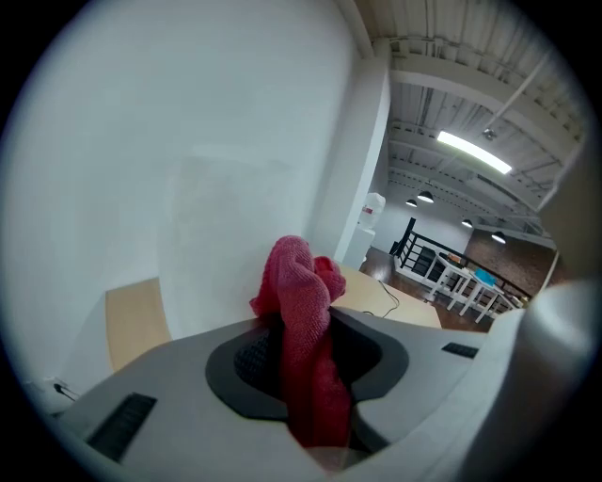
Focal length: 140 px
**Question:** Is the spot at pixel column 267, row 152 farther from the camera than the spot at pixel column 295, row 154, or is it the other way around?
**Answer:** the spot at pixel column 295, row 154

**Question:** what's the gap in depth from the cloth near column 306, row 321 to the pale shade near column 227, row 236
**Answer:** 499 millimetres

**Question:** Estimate depth: the spot at pixel column 189, row 180.
**Answer:** 374 millimetres

**Question:** Less than 650 millimetres from the camera: is that where the spot at pixel column 320, row 211 is? (yes/no)
**Answer:** no

**Question:** How far off is the spot at pixel column 388, row 190 from whoever took this picture?
**Answer:** 4826 millimetres

**Question:** Please report the distance between the lens and the spot at pixel column 310, row 322.
**Answer:** 83 millimetres

